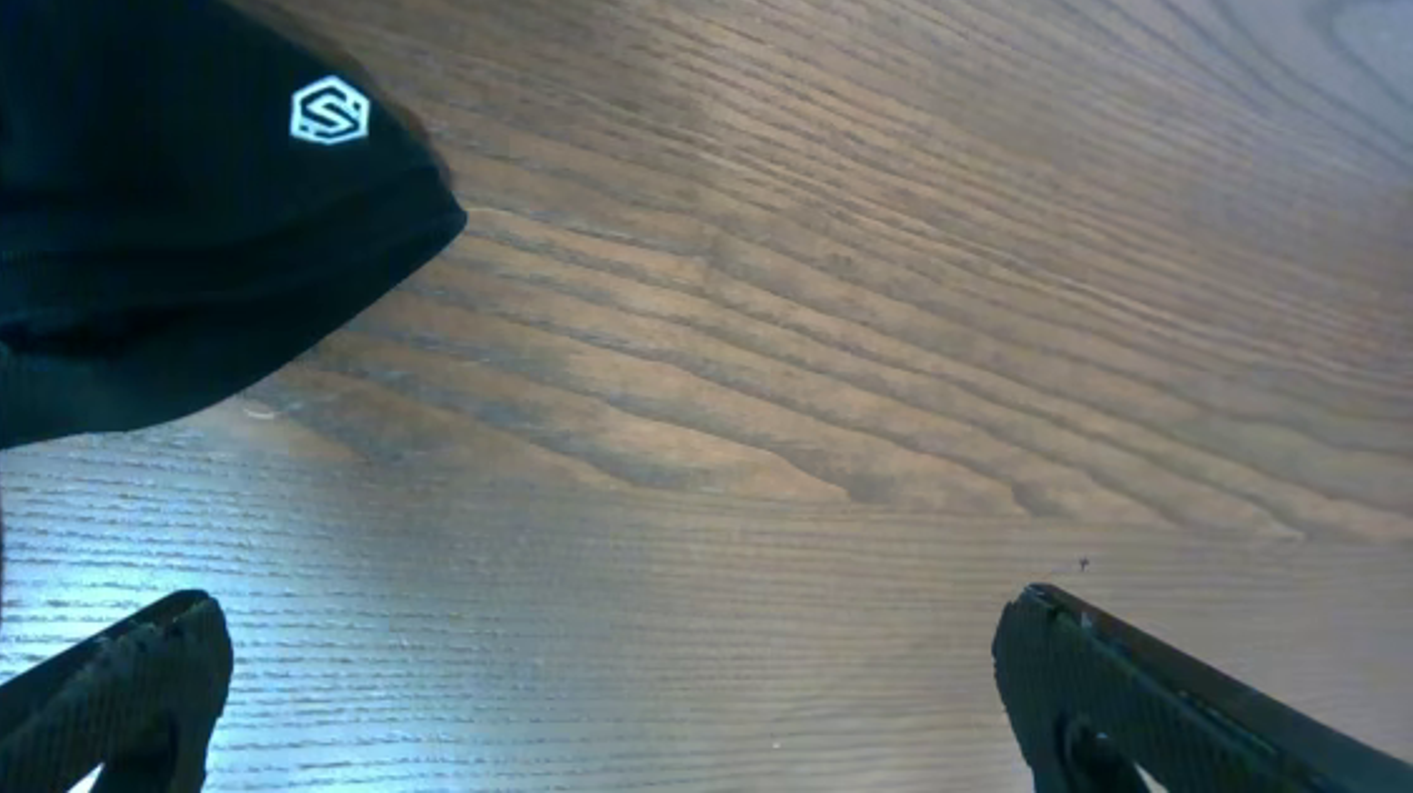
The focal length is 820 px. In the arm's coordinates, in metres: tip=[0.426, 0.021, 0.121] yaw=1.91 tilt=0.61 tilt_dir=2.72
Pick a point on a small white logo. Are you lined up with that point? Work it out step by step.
Small white logo: pixel (327, 104)
Where the gripper would land if lowered vertically: (397, 457)
Offset right in the image ≈ -0.019 m
Offset up in the image ≈ 0.085 m
Image right, in the arm's axes = (cos(yaw), sin(yaw)) = (cos(1.91), sin(1.91)) = (-0.333, 0.943)
Image up, in the arm's axes = (-sin(yaw), cos(yaw)) = (-0.943, -0.333)
Move = offset right · image right + offset up · image up = -0.019 · (-0.333, 0.943) + 0.085 · (-0.943, -0.333) = (-0.074, -0.046) m
Goal = tip + move = (0.426, 0.021) + (-0.074, -0.046) = (0.352, -0.025) m
Distance to move = √((-0.074)² + (-0.046)²) = 0.087 m
Lined up (within 0.02 m)? 0.087 ≥ 0.02, so no
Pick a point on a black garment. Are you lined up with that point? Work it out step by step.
Black garment: pixel (61, 302)
Where the gripper would land if lowered vertically: (397, 457)
Offset right in the image ≈ -0.070 m
Offset up in the image ≈ 0.039 m
Image right, in the arm's axes = (cos(yaw), sin(yaw)) = (cos(1.91), sin(1.91)) = (-0.333, 0.943)
Image up, in the arm's axes = (-sin(yaw), cos(yaw)) = (-0.943, -0.333)
Move = offset right · image right + offset up · image up = -0.070 · (-0.333, 0.943) + 0.039 · (-0.943, -0.333) = (-0.013, -0.079) m
Goal = tip + move = (0.426, 0.021) + (-0.013, -0.079) = (0.413, -0.058) m
Distance to move = √((-0.013)² + (-0.079)²) = 0.080 m
Lined up (within 0.02 m)? 0.080 ≥ 0.02, so no
